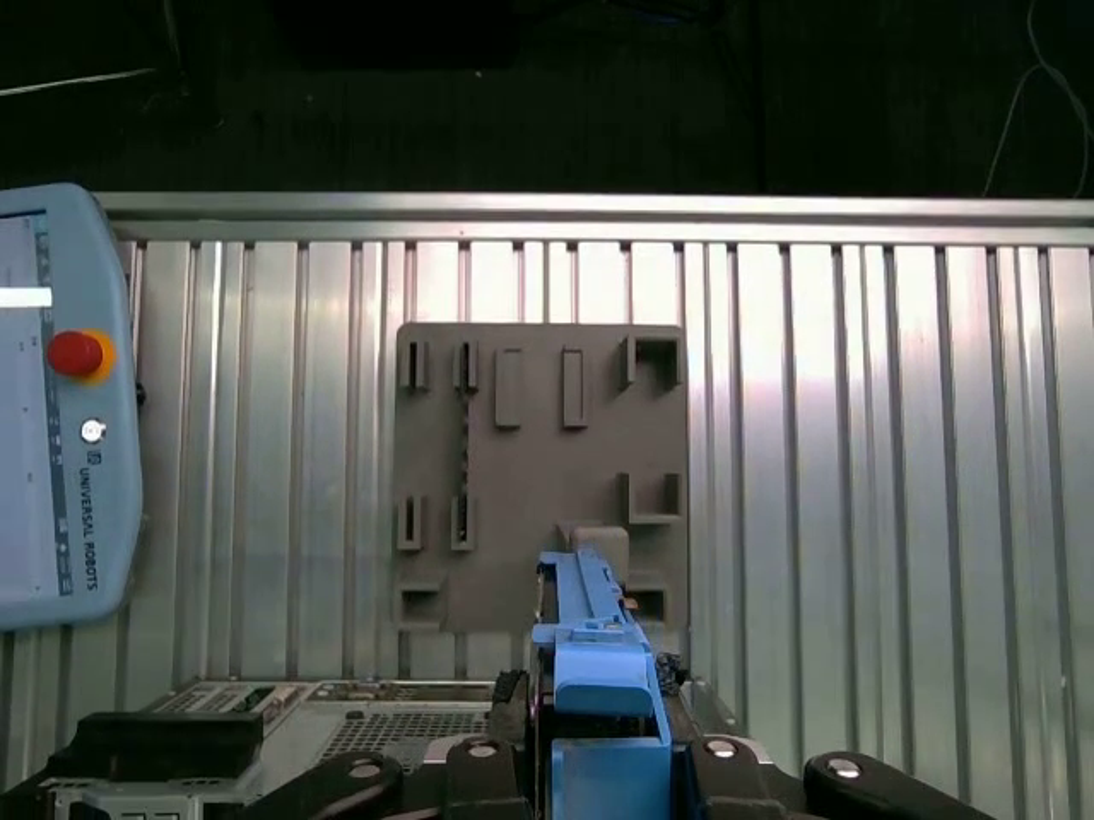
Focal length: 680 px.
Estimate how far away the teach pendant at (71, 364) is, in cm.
45.3
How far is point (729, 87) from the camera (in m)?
1.336
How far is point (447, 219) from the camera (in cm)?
50.2
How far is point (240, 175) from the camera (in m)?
1.306
